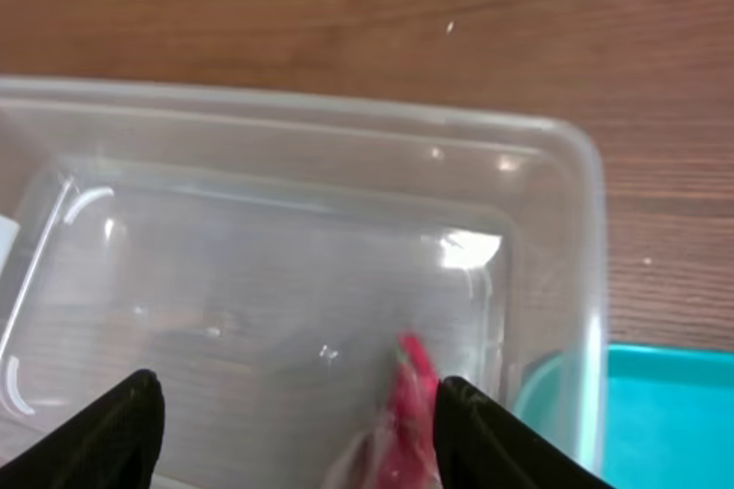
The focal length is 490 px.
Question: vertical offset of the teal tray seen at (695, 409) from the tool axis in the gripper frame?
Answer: 10.2 cm down

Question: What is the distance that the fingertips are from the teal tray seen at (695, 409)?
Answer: about 22.7 cm

